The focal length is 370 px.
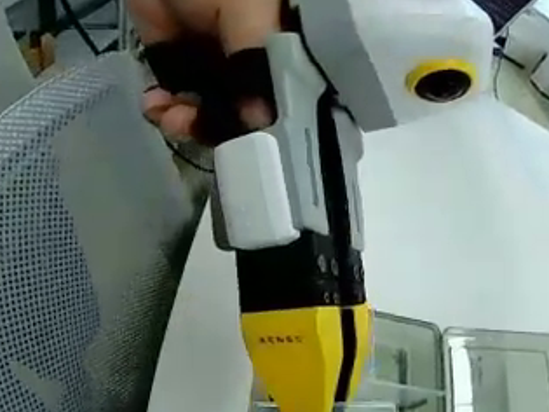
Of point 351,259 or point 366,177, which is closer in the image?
point 351,259

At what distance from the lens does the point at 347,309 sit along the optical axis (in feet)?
0.429

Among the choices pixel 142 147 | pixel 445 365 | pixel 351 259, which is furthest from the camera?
pixel 142 147

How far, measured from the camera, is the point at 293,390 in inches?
4.11

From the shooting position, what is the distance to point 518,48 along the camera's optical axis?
3404mm

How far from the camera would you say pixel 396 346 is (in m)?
0.265

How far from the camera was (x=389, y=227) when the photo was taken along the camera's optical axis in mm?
366

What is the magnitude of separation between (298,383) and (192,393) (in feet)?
0.511

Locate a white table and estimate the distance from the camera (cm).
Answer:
[490,234], 40.0 cm

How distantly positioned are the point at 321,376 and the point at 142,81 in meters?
0.227

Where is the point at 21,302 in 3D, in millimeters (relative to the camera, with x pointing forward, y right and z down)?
(170, -147, 45)

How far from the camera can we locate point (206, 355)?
246 mm

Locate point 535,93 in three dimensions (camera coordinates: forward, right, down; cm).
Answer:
(326.3, 282.2, -146.8)

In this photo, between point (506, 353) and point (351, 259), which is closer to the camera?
point (351, 259)

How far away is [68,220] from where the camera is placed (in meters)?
0.205

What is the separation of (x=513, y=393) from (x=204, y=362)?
0.240 metres

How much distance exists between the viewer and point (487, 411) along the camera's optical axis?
0.206m

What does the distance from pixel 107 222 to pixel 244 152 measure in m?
0.169

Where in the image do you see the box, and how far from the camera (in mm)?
(420, 391), 203 mm
